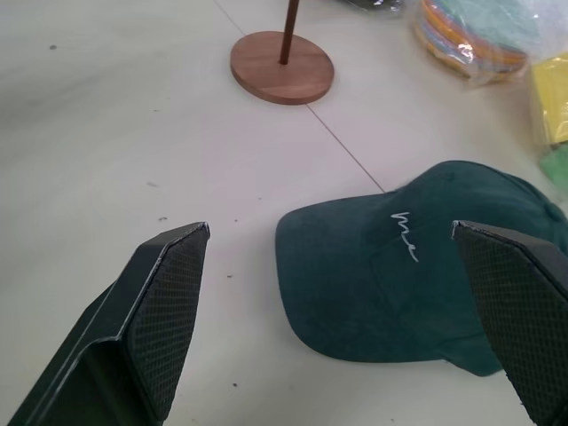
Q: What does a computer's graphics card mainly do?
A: It processes and renders images for output to a display.
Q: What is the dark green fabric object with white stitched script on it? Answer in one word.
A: Cap
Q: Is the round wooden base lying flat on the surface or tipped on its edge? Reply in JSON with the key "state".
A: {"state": "flat"}
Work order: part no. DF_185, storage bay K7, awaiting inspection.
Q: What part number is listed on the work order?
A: Part no. DF_185
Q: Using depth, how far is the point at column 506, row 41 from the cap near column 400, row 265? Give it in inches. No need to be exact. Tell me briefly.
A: approx 15 in
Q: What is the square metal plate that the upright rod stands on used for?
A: The plate under the rod is round and wooden, not square metal, and it seems to serve as a base for the rod.
